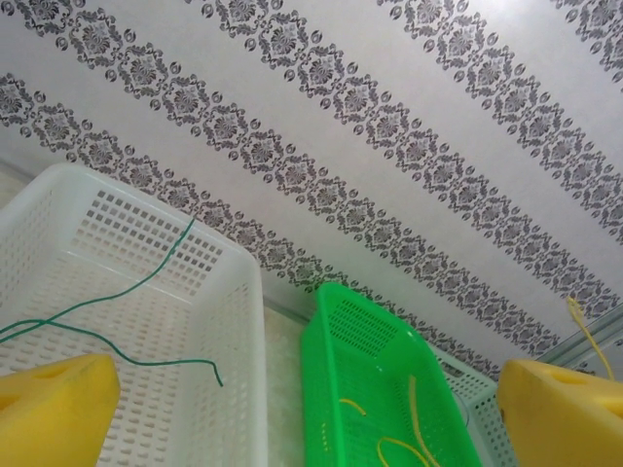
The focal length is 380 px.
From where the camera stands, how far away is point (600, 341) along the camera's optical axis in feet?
2.499

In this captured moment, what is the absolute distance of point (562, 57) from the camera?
19.92 inches

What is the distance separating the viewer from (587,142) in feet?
1.871

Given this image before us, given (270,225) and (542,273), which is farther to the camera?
(542,273)

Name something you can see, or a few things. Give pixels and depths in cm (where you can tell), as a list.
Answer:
- white basket (235, 322): 44.6 cm
- green cable (147, 278)

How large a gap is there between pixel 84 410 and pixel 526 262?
748 millimetres

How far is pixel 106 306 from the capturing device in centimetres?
43.4

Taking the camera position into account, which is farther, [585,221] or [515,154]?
[585,221]

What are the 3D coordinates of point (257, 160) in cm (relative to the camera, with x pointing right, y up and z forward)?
(-6.8, 11.0, 54.8)

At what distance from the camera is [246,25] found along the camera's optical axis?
1.502 ft

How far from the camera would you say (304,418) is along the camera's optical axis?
1.634ft

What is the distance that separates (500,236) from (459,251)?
0.072 meters

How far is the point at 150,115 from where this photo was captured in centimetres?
50.4

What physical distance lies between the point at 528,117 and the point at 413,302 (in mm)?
360

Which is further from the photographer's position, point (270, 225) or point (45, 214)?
point (270, 225)

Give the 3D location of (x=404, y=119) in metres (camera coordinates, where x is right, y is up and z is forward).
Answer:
(0.139, 0.164, 0.533)

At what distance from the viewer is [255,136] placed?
1.738ft
